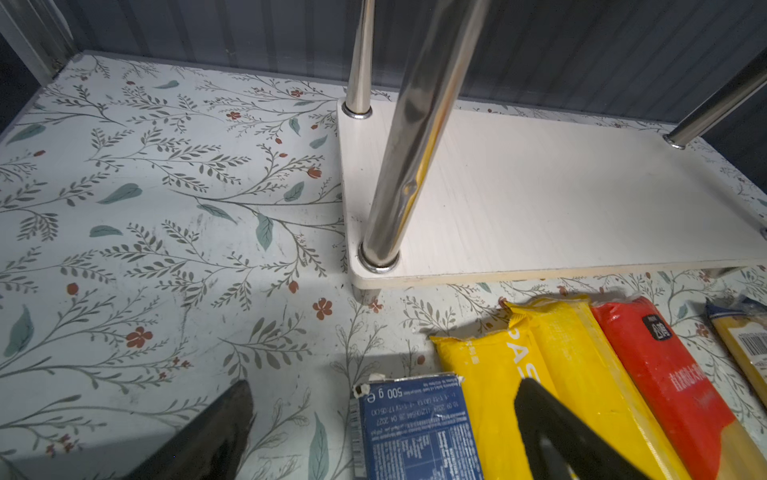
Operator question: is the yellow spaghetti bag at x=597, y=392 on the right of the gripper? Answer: yep
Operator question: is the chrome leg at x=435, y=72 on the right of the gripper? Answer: yep
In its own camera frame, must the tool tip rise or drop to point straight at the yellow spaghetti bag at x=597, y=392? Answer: down
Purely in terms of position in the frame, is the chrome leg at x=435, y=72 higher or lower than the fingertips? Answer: higher
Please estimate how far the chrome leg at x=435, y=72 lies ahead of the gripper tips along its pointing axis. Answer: 3.9cm
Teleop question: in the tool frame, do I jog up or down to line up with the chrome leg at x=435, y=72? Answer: up
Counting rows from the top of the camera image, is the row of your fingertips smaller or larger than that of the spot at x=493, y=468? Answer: smaller
